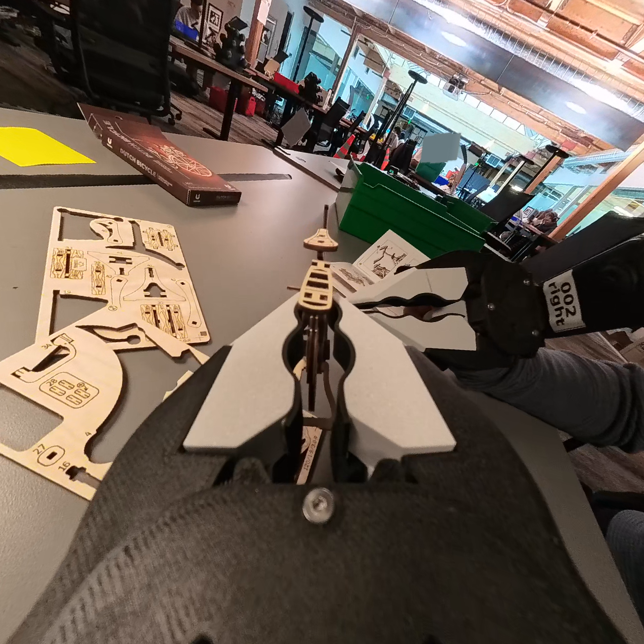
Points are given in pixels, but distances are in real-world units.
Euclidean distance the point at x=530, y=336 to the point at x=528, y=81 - 6609 mm
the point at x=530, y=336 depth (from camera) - 201 mm
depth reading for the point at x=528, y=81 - 4414 mm
